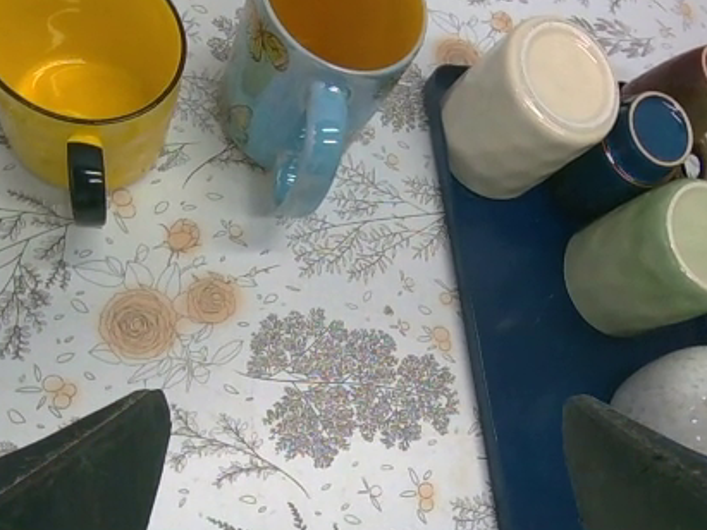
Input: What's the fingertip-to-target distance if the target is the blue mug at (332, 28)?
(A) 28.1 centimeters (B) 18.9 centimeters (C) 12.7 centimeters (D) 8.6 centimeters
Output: (A) 28.1 centimeters
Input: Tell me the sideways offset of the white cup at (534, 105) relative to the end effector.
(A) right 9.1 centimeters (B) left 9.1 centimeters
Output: (A) right 9.1 centimeters
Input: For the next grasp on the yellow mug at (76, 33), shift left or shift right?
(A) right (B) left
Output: (B) left
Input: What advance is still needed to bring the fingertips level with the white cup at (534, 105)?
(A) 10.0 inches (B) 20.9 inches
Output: (A) 10.0 inches
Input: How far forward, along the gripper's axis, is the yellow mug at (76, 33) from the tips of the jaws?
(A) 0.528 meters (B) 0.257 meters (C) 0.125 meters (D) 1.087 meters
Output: (B) 0.257 meters
